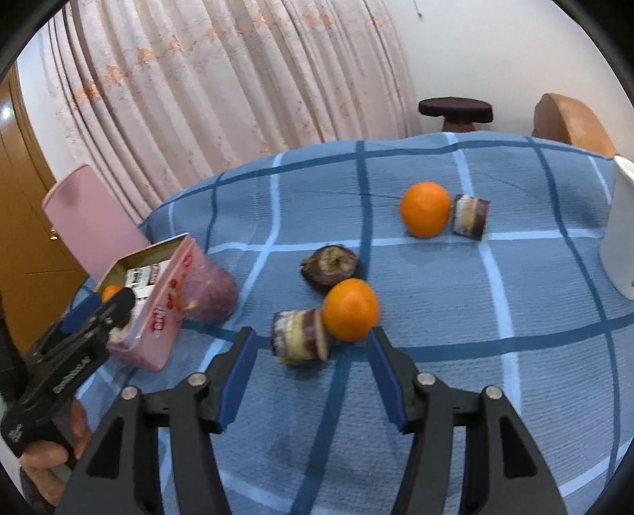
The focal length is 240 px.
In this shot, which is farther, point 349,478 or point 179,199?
point 179,199

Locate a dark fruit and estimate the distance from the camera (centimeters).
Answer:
(331,265), 17.6 centimeters

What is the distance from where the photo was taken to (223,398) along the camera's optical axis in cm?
6.9

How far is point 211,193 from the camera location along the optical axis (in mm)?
324

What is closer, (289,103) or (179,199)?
(179,199)

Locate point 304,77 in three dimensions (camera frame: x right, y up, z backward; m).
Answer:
(-0.029, 1.086, -1.037)

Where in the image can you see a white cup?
[620, 226]

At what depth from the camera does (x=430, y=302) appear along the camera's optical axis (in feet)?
0.498

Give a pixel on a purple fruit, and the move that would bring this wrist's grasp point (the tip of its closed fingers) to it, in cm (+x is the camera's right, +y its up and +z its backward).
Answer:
(208,293), offset (-8.0, 2.0, -4.8)

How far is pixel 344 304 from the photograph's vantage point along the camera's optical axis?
0.138 m

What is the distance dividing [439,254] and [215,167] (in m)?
1.106

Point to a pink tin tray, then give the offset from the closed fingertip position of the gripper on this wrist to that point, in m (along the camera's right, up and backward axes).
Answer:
[158,313], offset (-0.142, -0.003, -0.065)

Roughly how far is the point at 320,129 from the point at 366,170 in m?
1.243

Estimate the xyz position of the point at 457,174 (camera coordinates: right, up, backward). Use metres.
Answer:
(0.145, 0.095, -0.192)

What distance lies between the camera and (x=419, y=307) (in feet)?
0.502

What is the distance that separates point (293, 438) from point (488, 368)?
0.121 meters

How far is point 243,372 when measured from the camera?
9.1cm

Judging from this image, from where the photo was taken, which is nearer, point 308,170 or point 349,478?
point 349,478

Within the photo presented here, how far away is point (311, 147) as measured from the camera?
0.274 meters

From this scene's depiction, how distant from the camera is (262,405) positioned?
0.453ft

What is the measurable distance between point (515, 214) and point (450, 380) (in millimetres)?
173
